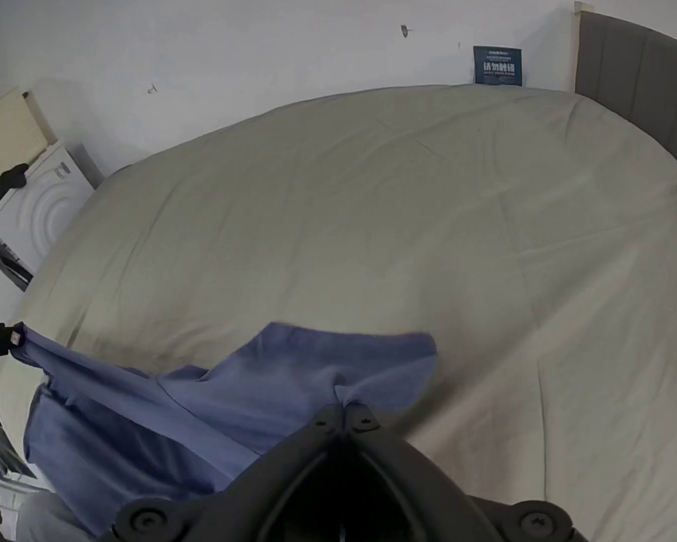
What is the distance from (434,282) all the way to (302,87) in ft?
2.959

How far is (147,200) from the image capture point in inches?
24.83

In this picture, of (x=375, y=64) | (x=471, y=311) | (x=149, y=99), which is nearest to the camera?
(x=471, y=311)

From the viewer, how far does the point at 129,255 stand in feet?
1.550

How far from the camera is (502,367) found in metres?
0.206

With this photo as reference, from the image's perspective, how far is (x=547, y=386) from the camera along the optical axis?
0.183 metres

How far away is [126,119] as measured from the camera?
0.936 metres

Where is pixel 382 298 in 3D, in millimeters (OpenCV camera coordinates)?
(44, 27, 279)

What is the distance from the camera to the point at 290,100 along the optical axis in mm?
892

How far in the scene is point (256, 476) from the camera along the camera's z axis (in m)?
0.059

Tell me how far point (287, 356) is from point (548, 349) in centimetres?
24.1

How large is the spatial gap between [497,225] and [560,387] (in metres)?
0.195

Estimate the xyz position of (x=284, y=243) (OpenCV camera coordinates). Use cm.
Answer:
(-7.1, -3.7, 36.6)

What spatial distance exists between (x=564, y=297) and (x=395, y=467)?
0.266m

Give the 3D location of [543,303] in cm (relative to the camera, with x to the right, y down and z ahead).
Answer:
(19.9, 2.9, 22.8)

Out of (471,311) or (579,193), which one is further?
(579,193)

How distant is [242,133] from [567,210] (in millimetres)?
827

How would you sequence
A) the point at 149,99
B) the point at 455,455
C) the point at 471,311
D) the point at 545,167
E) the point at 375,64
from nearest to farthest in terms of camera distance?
the point at 455,455, the point at 471,311, the point at 545,167, the point at 375,64, the point at 149,99

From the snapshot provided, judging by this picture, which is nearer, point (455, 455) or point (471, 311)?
point (455, 455)

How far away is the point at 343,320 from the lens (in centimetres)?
27.4

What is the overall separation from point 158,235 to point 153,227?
5.1 centimetres

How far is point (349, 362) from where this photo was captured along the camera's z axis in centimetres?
23.6

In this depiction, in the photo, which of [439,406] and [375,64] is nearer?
[439,406]
